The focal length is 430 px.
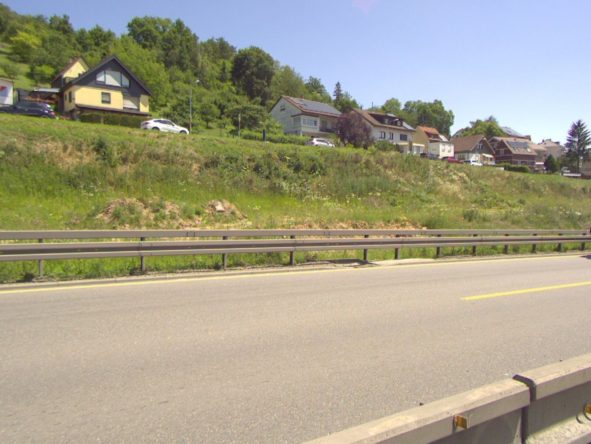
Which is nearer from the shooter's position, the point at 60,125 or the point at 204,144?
the point at 60,125

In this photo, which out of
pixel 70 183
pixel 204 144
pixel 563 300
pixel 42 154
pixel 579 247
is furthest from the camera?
pixel 204 144

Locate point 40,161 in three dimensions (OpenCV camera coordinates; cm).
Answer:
(-1458, -331, 2369)

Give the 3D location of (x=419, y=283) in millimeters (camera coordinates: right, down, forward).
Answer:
(2534, 1202, 9100)

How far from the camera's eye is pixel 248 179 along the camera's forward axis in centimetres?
3086

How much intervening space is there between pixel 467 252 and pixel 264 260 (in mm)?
8077

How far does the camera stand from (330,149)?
4035 cm

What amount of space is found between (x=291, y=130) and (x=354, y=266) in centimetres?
6396

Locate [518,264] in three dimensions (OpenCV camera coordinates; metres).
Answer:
(6.34, 1.16, 12.83)

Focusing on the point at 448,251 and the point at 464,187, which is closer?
the point at 448,251

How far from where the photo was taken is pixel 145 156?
29.5 meters

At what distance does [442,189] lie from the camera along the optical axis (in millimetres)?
43953

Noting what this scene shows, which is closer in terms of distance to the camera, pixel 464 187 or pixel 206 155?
pixel 206 155

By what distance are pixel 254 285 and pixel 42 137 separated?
2526 centimetres

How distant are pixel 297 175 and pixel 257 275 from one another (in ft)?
86.7

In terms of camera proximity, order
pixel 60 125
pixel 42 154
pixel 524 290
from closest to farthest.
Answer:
pixel 524 290, pixel 42 154, pixel 60 125

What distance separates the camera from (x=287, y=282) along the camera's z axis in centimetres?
859

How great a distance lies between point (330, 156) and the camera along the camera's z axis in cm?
3951

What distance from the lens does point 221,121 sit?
7503 cm

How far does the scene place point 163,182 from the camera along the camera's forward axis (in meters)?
26.5

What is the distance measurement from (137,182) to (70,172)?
379cm

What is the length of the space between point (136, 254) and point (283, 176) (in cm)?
2482

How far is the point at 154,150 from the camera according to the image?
30008 mm
